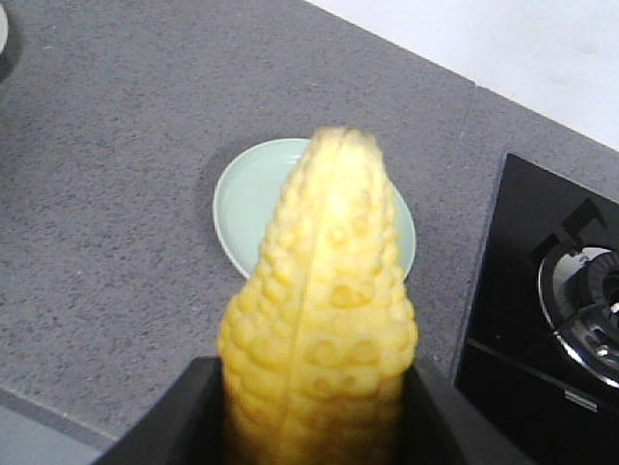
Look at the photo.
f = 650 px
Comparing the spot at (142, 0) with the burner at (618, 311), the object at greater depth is the spot at (142, 0).
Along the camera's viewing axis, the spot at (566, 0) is 72 centimetres out.
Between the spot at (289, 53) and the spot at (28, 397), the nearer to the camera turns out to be the spot at (28, 397).
